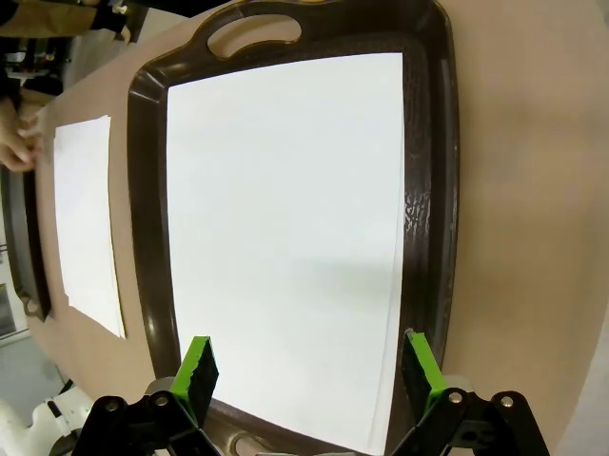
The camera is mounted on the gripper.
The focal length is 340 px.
**Question:** What's the camera's distance to the spot at pixel (283, 311)? No need to be exact.
**Answer:** The spot at pixel (283, 311) sits about 26 centimetres away.

**Question:** Where along the depth axis is the spot at pixel (187, 390), counting from the camera? No need to be exact.
**Answer:** The spot at pixel (187, 390) sits about 11 centimetres away.

**Question:** Depth ordering question: the spot at pixel (25, 333) in front of the spot at pixel (191, 252) relative to the camera? Write 1 for yes and 0 for no.
**Answer:** 0

**Question:** Camera-to-spot at pixel (51, 131) range? No need to be exact.
**Answer:** The camera is 46 centimetres from the spot at pixel (51, 131).

**Question:** How much distance separates the camera from the spot at pixel (191, 234)? No need to be exact.
**Answer:** It's about 30 centimetres away.

**Question:** Estimate how far from the lens the spot at pixel (214, 246) is. No need to be exact.
**Answer:** Roughly 29 centimetres from the viewpoint.

**Question:** How far is the spot at pixel (25, 333) located from the spot at pixel (187, 390)? No need to be exact.
**Answer:** approx 508 centimetres

